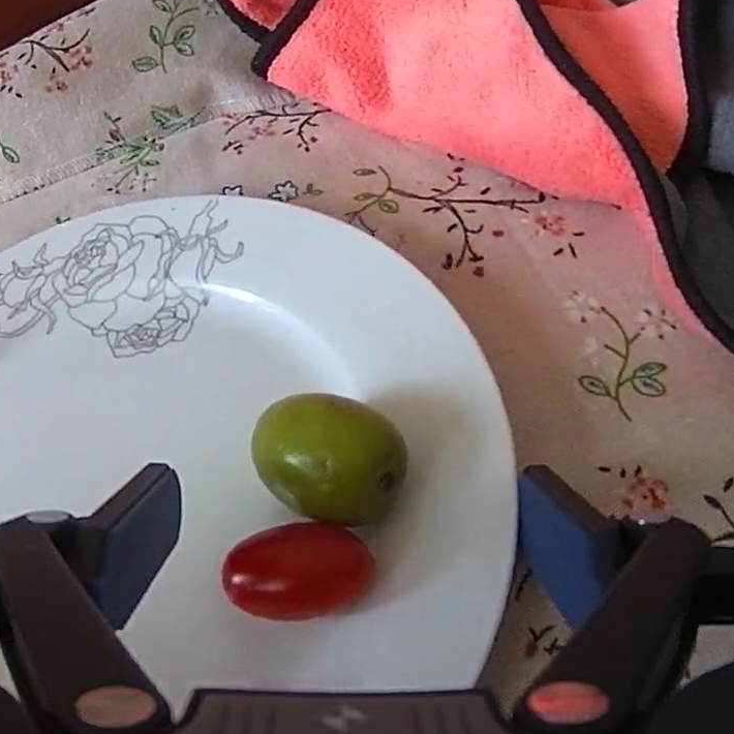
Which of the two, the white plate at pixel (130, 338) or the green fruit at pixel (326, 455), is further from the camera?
The white plate, it's more distant.
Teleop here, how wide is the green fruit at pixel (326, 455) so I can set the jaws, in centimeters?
The green fruit at pixel (326, 455): about 3.4 centimeters.
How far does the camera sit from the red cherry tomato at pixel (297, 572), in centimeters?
The camera is 14.9 centimeters from the red cherry tomato at pixel (297, 572).
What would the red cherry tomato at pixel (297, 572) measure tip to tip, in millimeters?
I make the red cherry tomato at pixel (297, 572) about 31 millimeters.
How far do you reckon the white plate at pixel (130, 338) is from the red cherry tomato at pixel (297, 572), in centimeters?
They're about 9.9 centimeters apart.
